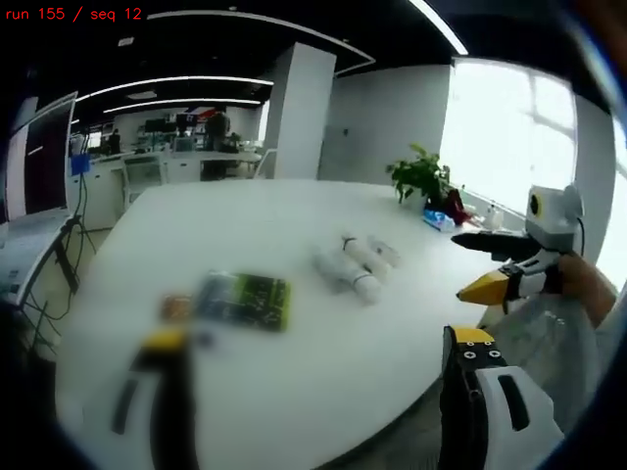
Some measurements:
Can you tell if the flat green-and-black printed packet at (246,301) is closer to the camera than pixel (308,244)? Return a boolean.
true
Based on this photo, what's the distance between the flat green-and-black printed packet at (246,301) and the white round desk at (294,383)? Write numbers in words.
six inches
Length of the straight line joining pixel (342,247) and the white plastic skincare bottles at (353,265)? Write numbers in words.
five inches
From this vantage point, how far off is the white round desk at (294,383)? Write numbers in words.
eight inches
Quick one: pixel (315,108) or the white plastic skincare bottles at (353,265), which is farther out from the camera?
pixel (315,108)
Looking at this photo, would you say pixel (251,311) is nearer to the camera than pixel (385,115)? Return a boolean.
true
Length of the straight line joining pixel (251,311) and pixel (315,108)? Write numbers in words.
one hundred twenty-two inches
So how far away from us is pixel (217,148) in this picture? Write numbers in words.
one hundred sixteen inches
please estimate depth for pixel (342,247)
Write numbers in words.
twenty-one inches
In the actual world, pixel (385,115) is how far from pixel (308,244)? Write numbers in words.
one hundred sixteen inches
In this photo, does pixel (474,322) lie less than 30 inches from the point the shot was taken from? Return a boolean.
true
